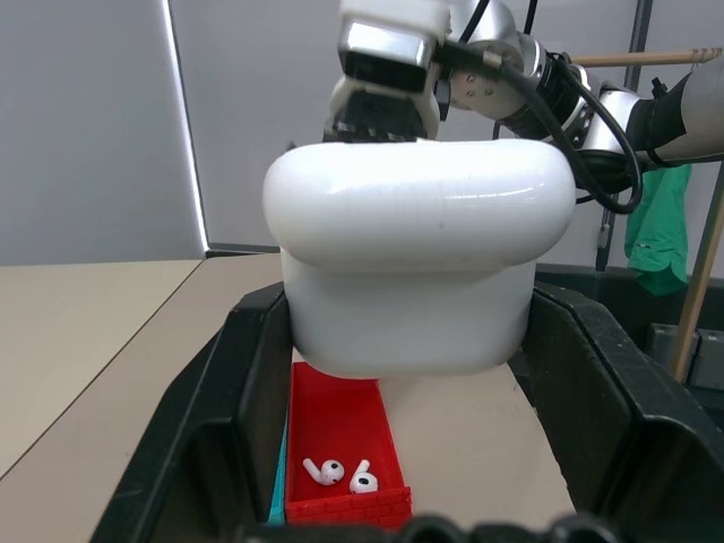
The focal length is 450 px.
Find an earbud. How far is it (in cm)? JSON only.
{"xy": [330, 474], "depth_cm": 27.2}
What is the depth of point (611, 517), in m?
0.065
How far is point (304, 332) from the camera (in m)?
0.090
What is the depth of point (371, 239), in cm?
7.1
